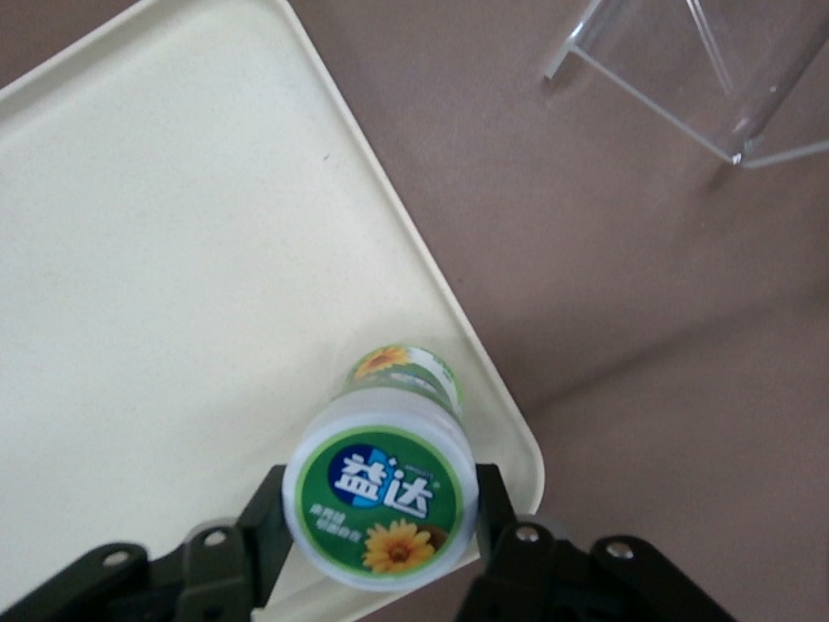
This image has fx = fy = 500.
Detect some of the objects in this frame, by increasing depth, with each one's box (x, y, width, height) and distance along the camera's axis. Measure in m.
clear acrylic stand: [547, 0, 282, 167]; 0.202 m
white plastic tray: [0, 0, 543, 621]; 0.216 m

